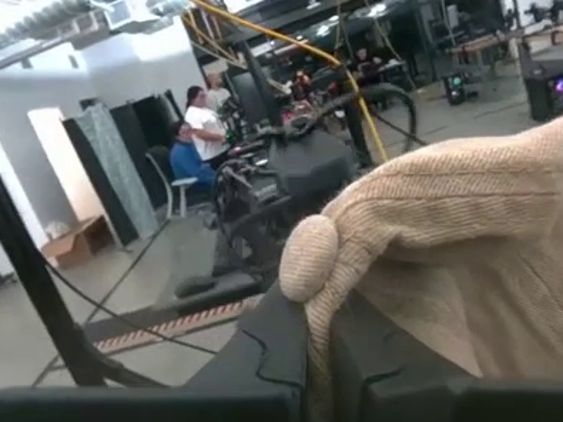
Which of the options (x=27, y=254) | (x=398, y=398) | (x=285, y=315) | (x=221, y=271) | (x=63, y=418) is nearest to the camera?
(x=63, y=418)

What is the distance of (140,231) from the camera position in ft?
17.630

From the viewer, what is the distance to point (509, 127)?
4848mm

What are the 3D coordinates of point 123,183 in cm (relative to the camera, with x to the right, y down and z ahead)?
(-186.8, -32.5, 535.5)

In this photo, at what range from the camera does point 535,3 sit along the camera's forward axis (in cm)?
536.6

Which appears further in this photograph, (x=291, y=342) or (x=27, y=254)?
(x=27, y=254)

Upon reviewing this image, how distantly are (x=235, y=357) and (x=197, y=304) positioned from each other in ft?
4.120

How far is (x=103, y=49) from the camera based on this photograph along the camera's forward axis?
18.479 ft

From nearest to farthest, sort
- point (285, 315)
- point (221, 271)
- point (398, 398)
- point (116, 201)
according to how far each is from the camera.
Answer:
1. point (398, 398)
2. point (285, 315)
3. point (221, 271)
4. point (116, 201)

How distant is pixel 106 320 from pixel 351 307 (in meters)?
3.923

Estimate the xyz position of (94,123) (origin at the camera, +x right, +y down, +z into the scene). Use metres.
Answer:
(-2.156, -1.008, 5.217)

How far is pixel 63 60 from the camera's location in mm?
5503

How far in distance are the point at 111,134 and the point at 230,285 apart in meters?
4.650

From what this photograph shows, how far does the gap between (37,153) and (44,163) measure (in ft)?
0.468

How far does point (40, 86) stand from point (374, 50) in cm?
420.1

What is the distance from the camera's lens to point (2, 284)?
5.379 meters

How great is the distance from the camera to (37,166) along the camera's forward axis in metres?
5.393

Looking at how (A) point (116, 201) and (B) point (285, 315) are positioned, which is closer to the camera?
(B) point (285, 315)

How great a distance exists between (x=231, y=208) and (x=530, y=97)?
5042mm

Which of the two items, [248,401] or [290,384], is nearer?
[248,401]

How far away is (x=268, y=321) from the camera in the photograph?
0.249 feet

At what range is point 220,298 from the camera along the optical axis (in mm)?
1272

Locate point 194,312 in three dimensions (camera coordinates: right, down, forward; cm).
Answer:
(-24.6, 28.7, 129.1)
